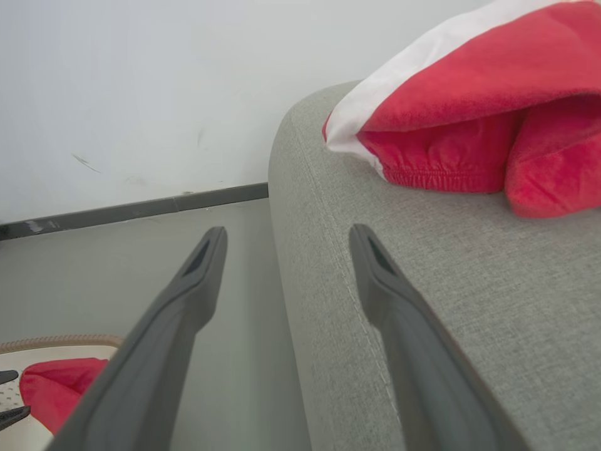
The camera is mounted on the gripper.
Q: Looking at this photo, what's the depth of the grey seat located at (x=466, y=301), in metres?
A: I'd say 0.16 m.
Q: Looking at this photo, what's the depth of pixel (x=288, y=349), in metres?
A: I'd say 0.51 m.
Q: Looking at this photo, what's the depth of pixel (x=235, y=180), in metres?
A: I'd say 0.77 m.
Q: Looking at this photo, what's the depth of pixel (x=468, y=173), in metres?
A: I'd say 0.19 m.
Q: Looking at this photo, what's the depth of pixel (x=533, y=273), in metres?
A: I'd say 0.16 m.
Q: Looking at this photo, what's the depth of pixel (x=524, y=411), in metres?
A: I'd say 0.13 m.
